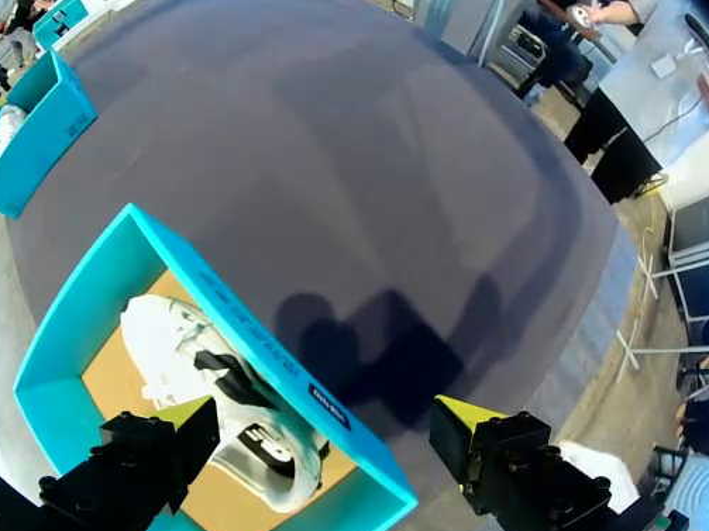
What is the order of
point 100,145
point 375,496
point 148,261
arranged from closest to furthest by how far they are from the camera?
point 375,496, point 148,261, point 100,145

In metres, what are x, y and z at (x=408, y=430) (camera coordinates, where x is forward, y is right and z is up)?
(0.329, 0.072, -0.204)

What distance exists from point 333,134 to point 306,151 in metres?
0.05

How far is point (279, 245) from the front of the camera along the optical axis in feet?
1.19

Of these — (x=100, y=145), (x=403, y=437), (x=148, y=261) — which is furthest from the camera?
(x=100, y=145)

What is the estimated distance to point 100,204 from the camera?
0.35 metres

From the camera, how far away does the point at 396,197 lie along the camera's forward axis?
0.40 metres

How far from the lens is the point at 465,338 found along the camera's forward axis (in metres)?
0.36

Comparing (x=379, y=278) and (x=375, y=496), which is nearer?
(x=375, y=496)

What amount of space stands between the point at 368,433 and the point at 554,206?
1.535 feet

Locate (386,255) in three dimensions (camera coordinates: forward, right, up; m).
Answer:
(0.375, 0.041, 0.013)

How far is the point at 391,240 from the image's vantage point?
38.0cm

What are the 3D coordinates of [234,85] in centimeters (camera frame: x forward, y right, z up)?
(41.6, -19.6, 31.7)

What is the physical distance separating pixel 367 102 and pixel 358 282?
0.29 meters

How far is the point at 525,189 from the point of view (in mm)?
430

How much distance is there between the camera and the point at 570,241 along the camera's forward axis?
16.65 inches

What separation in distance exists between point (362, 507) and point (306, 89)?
0.57m

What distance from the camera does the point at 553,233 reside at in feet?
1.38

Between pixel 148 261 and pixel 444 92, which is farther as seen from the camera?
pixel 444 92

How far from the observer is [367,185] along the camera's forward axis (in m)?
0.39

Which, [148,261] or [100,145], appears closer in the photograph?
[148,261]

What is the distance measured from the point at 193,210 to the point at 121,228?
0.15 m

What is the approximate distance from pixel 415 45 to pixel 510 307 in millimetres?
528
